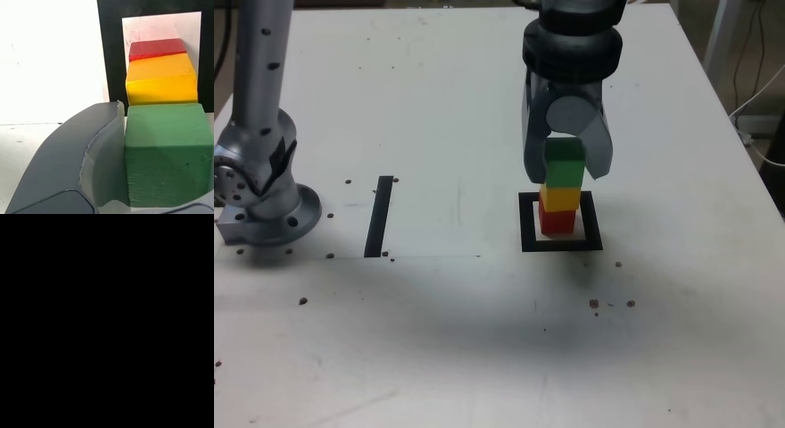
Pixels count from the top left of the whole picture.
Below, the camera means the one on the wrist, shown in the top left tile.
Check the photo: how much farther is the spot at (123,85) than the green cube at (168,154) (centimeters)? It's 12.8 cm farther away.
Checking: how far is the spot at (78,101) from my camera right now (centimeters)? Depth: 25.5 cm.
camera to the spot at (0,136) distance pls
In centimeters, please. I'd estimate 28.6 cm.
